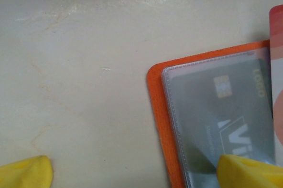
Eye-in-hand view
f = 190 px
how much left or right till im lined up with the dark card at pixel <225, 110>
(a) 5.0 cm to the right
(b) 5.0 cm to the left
a

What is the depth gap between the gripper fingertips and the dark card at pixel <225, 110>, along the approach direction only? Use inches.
0.7 in

